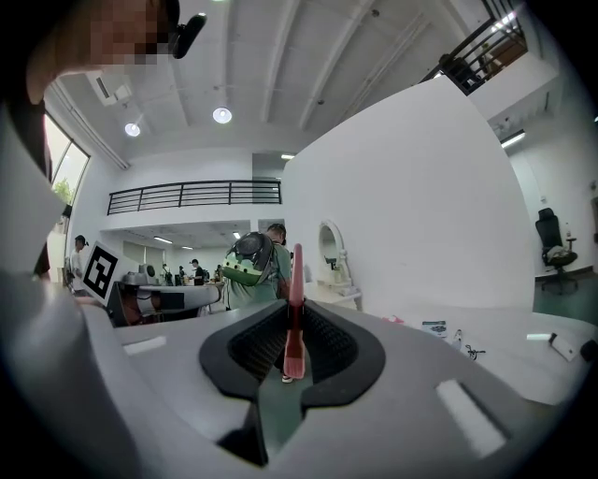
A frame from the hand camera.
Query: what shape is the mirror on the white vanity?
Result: Oval
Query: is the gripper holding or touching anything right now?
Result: Yes, a thin pinkish-red stick-like object is held upright between its jaws.
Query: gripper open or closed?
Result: Mostly closed
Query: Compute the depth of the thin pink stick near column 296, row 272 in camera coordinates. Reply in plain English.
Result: The z-distance from the camera to the thin pink stick near column 296, row 272 is 11.7cm.
